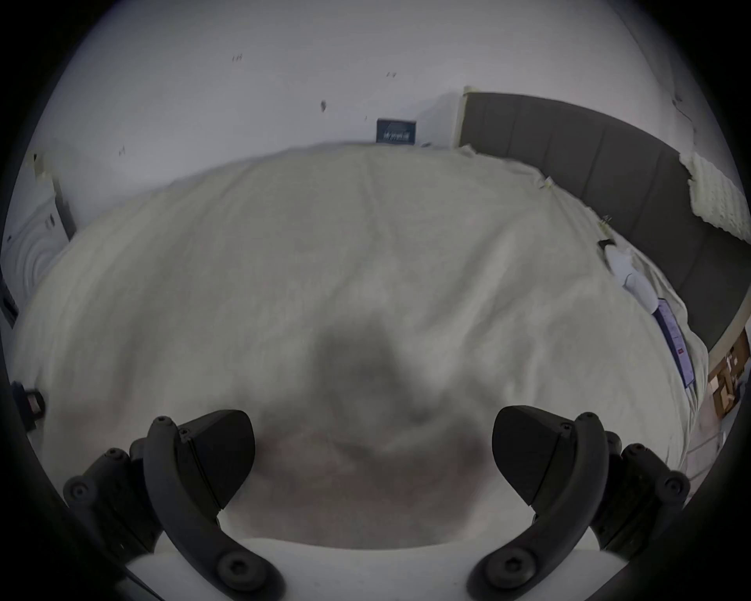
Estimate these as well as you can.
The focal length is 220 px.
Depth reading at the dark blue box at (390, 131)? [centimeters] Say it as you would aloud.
Seventy-six centimetres.
